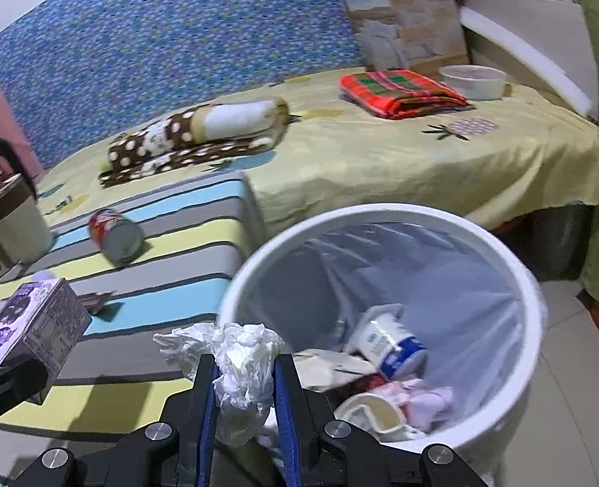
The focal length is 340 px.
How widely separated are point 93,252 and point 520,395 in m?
0.47

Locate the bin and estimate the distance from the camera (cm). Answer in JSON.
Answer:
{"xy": [520, 313], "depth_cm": 20.4}

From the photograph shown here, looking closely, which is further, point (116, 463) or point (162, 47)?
point (162, 47)

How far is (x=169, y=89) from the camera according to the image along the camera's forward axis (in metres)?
1.31

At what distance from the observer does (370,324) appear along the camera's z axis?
0.32 m

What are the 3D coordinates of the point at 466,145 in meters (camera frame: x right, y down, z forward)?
(0.336, -0.199, 0.600)

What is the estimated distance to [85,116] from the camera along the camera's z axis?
1.28m

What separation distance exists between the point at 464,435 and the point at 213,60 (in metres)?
1.50

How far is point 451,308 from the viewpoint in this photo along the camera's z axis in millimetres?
290

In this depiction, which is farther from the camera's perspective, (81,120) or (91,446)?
(81,120)

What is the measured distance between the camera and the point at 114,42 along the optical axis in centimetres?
112.6

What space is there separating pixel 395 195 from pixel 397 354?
0.36 m

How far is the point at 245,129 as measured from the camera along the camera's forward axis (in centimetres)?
73.9

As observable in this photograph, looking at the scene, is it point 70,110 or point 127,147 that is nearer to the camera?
point 127,147

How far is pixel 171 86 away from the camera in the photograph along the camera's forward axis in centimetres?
130.4

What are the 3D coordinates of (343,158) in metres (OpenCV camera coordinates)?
(0.085, -0.161, 0.629)

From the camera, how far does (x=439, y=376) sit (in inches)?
11.21

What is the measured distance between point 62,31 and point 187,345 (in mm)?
1671
